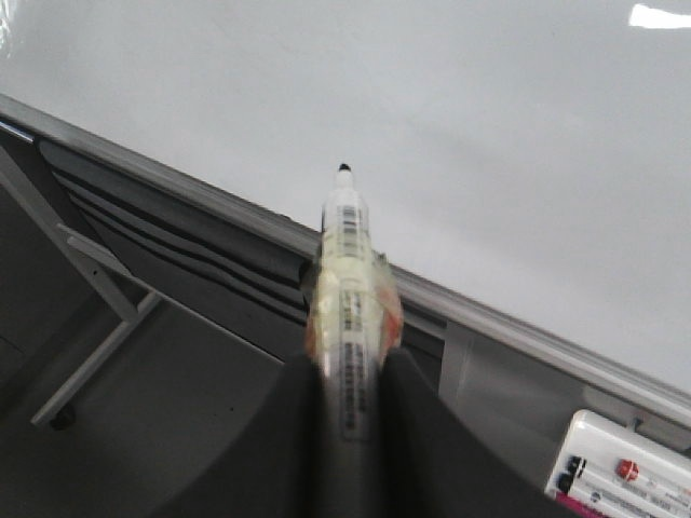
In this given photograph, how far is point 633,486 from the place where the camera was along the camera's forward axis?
38.7cm

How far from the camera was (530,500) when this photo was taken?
0.209ft

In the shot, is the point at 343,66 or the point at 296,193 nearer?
the point at 343,66

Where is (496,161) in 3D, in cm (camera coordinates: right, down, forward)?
(7.9, -4.7, 28.6)

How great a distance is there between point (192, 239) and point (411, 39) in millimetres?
352

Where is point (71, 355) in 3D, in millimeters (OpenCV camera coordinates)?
(-645, 250, 1237)

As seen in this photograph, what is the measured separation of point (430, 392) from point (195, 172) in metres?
0.343

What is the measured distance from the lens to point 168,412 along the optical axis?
116.9 cm

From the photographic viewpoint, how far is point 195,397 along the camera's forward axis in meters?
1.183

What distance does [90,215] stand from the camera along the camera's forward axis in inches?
27.61

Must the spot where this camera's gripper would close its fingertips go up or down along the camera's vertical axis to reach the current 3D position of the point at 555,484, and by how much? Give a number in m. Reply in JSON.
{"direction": "down", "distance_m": 0.141}

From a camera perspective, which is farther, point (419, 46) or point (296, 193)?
point (296, 193)

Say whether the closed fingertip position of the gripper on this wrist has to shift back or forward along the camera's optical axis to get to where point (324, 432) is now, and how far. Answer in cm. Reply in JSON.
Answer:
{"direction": "back", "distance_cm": 2.2}

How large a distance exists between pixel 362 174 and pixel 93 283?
923mm

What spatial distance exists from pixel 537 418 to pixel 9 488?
1.139m

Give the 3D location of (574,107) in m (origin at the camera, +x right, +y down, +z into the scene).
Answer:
(0.109, -0.068, 0.258)

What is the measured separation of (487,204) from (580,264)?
58 millimetres

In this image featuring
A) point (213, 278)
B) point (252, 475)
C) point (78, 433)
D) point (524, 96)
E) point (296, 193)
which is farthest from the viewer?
point (78, 433)

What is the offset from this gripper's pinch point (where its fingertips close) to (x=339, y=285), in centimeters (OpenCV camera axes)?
(-0.3, -2.3, 0.9)

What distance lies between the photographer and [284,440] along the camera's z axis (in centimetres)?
7.9

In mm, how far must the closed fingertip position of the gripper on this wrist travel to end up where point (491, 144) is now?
202

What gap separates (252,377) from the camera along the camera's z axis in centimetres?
119.7

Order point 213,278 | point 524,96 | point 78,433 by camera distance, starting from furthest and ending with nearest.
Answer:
point 78,433, point 213,278, point 524,96

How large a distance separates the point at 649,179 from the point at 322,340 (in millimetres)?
209

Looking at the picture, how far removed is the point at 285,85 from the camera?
0.337 meters

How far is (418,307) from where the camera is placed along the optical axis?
338mm

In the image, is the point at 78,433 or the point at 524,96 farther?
the point at 78,433
